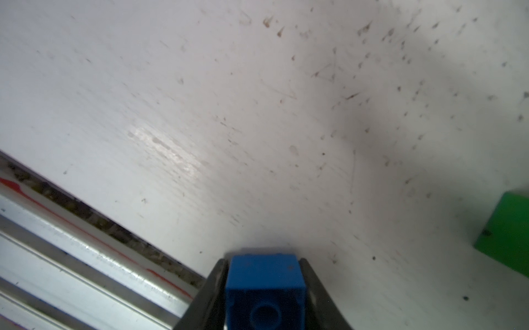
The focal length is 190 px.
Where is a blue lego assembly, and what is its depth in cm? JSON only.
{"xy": [265, 283], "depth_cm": 7.5}
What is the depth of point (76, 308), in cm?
9.6
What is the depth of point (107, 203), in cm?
9.0
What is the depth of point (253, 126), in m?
0.087
